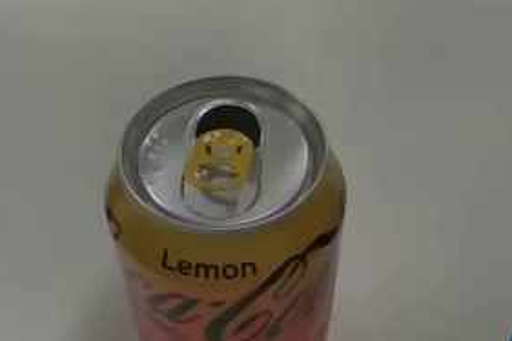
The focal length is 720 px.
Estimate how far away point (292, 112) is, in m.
0.196
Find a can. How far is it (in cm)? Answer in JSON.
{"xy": [226, 228], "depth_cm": 17.2}
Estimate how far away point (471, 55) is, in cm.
40.1
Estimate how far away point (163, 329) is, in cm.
20.3
